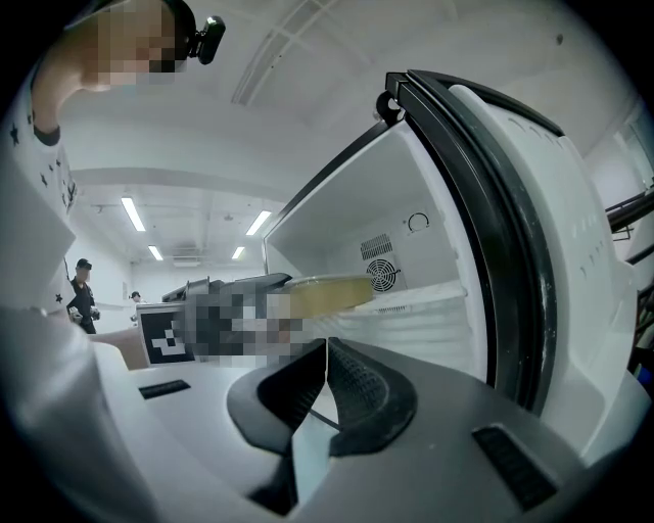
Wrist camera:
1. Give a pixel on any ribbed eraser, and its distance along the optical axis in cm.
Not visible.
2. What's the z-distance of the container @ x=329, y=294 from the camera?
20.1 centimetres.
